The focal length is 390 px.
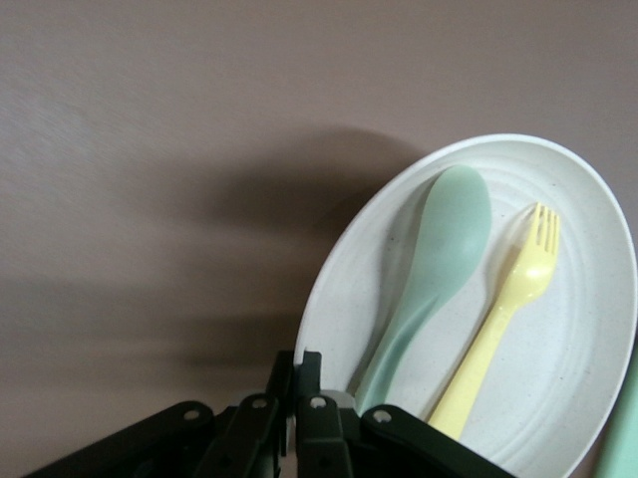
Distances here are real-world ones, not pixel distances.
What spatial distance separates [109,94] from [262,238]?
10.0 centimetres

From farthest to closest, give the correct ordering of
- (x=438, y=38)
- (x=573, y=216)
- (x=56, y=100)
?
(x=438, y=38) → (x=573, y=216) → (x=56, y=100)

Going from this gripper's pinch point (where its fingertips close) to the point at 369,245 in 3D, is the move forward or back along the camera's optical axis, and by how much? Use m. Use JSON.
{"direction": "forward", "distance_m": 0.024}

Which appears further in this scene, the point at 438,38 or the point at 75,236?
the point at 438,38

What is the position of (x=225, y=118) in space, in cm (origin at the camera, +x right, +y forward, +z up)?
(-4.9, 19.6, 6.4)

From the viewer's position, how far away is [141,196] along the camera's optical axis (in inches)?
7.44

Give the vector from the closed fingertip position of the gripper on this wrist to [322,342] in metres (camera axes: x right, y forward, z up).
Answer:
(0.010, 0.022, 0.015)

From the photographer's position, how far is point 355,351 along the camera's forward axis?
196 millimetres

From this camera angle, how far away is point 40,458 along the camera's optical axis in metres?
0.19

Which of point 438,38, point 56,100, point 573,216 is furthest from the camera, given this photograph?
point 438,38

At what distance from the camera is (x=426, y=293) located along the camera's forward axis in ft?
0.64

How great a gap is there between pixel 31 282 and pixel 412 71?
0.23m

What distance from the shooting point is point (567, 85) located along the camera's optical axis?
0.27 metres

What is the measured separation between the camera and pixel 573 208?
0.671 feet

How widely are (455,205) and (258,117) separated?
10.9 centimetres

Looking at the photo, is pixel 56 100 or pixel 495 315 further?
pixel 495 315

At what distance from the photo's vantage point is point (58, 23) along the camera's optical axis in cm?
16.7

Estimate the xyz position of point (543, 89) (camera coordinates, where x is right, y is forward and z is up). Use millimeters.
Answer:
(150, 259, 105)

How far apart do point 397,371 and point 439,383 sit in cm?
2.8

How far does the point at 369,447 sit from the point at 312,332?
7.6 centimetres

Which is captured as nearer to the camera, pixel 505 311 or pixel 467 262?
pixel 467 262

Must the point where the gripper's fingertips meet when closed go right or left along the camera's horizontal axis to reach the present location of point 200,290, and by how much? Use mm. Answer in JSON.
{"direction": "left", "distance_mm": 54}

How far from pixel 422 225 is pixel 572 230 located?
9.1 cm

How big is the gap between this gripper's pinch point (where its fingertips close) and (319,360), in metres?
0.02

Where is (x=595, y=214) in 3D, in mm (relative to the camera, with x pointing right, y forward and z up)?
(145, 203, 15)

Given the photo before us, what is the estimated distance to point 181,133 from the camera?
0.625ft

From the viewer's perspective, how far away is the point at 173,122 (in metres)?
0.19
